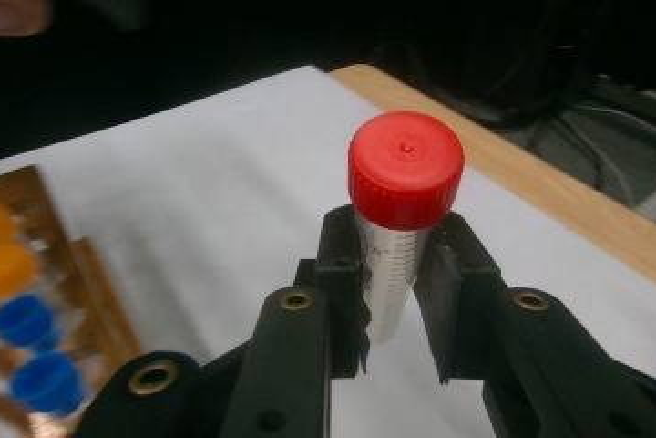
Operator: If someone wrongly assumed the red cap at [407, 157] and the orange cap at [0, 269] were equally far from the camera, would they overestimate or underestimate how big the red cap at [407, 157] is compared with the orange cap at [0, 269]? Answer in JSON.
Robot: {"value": "overestimate"}
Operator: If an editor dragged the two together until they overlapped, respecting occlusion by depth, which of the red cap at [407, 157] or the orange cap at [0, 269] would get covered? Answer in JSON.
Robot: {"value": "the orange cap"}
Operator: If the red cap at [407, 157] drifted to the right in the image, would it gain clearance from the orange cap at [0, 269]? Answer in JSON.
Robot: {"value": "yes"}
